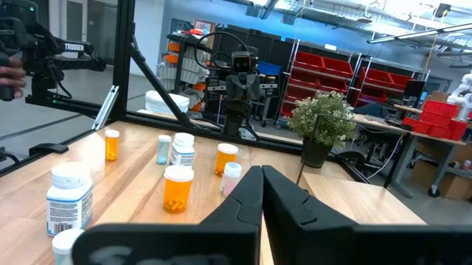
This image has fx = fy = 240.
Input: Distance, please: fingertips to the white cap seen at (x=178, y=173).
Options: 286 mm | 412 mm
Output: 286 mm
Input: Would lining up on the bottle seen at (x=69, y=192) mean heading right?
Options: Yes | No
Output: No
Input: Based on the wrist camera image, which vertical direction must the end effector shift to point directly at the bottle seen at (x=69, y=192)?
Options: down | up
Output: down
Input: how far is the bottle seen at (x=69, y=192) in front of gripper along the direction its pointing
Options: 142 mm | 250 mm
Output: 142 mm
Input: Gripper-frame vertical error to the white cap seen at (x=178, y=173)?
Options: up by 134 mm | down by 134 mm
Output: down by 134 mm
